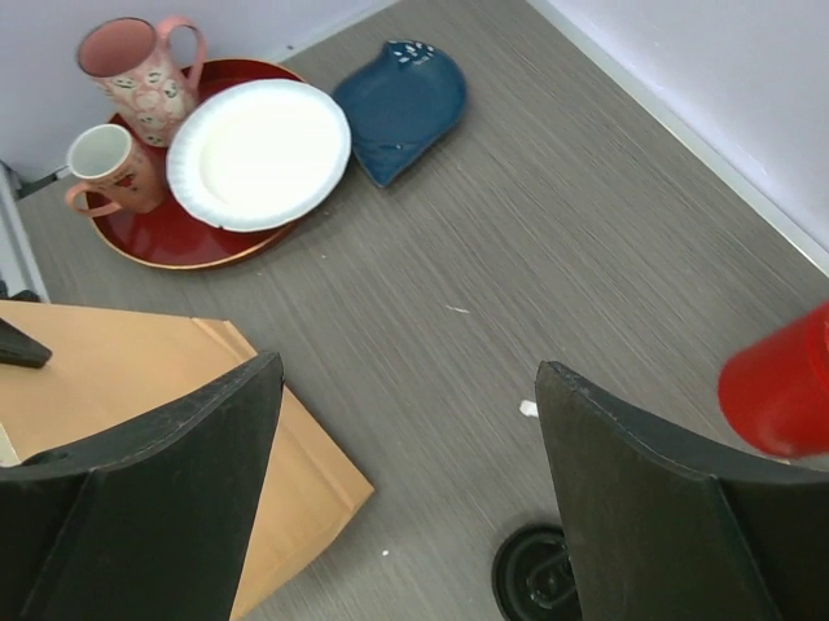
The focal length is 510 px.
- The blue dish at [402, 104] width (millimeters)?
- 161 millimeters
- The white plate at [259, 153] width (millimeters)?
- 207 millimeters
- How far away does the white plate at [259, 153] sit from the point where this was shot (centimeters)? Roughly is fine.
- 59 centimeters
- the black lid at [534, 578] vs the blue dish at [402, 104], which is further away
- the blue dish
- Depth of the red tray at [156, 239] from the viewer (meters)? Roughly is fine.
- 0.57 meters
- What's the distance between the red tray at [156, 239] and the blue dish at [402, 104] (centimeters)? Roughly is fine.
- 33 centimeters
